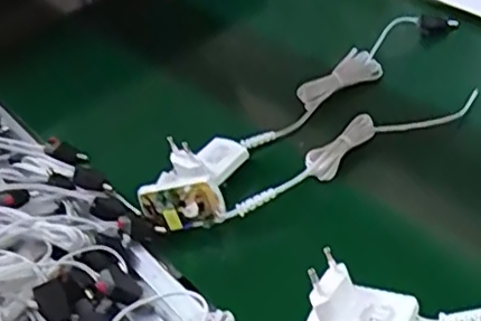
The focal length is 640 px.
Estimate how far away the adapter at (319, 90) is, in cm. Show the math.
Opposite edges: (158, 180), (458, 22)
True span ≈ 30.1 cm
Span in the image = √((458 - 158)² + (180 - 22)²) = 339 px
Depth = focal length · true span / span in the image = 640 · 30.1 / 339 = 56.8 cm
